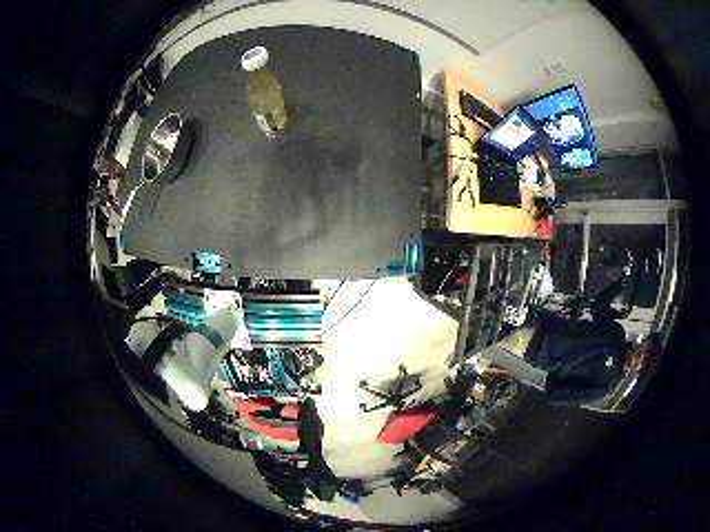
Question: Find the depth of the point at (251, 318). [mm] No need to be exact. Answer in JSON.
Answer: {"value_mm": 366}

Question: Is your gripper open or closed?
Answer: I can't tell, because I can't clearly make out any gripper fingers in this view.

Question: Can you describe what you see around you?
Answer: I see a round fisheye view of a cluttered room, with a dark tabletop holding a bottle and a shiny metallic object with a handle. Beyond it is a wooden desk with a lit laptop and a monitor. Lower down there is a bright patch of floor with various equipment around it.

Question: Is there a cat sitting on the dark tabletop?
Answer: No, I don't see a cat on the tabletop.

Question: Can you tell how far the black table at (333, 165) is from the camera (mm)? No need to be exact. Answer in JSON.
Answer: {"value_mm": 382}

